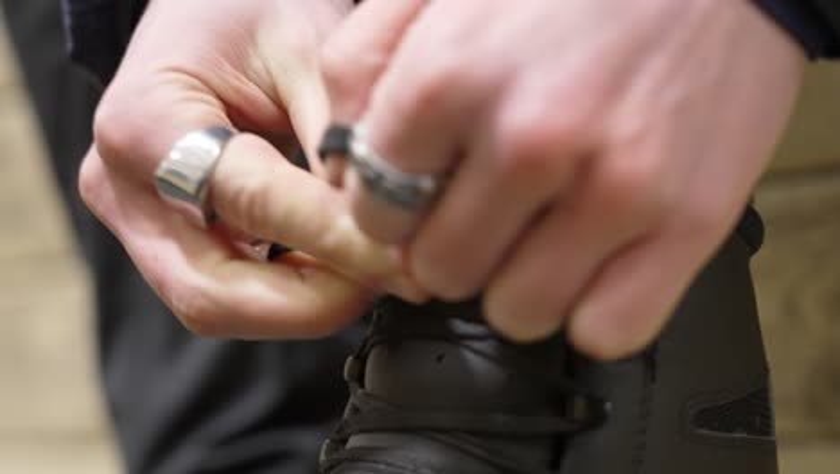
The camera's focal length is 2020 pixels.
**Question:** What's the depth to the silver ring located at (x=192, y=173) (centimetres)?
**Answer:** 52.6 centimetres.

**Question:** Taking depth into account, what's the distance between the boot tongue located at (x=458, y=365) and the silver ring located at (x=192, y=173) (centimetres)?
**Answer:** 8.6 centimetres.

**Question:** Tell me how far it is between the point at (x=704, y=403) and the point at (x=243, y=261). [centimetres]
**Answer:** 12.8 centimetres.

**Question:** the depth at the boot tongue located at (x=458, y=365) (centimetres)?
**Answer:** 51.3 centimetres.

